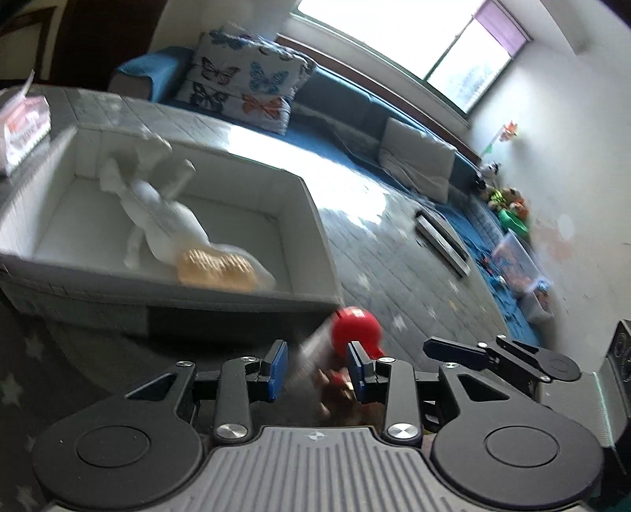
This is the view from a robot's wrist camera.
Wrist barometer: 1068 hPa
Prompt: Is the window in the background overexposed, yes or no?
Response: Yes

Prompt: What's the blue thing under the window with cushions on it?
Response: A blue sofa

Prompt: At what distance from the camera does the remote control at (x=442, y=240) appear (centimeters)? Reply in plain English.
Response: It's roughly 59 cm from the lens.

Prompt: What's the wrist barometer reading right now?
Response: 1068 hPa

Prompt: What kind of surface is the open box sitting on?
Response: It's on a table with a shiny grey, star-patterned covering.

